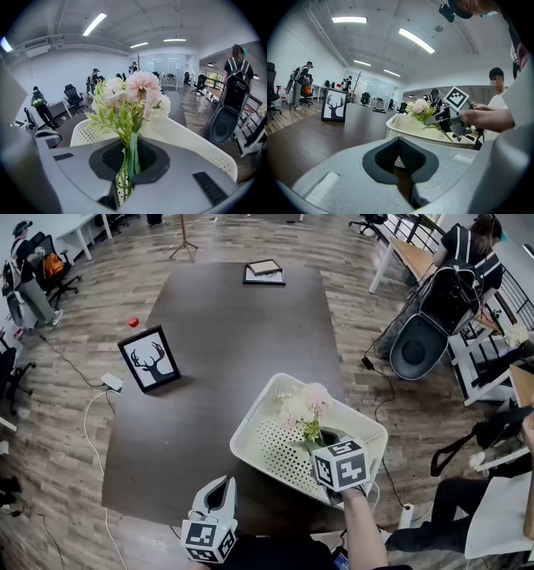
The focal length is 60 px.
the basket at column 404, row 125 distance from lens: 1.3 ft
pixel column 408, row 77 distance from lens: 17.4 ft
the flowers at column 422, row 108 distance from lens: 0.8 ft
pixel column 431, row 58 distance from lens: 8.5 ft
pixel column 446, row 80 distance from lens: 7.5 ft
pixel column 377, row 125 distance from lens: 1.5 ft
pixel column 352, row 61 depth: 12.3 ft
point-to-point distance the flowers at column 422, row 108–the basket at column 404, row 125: 0.6 ft
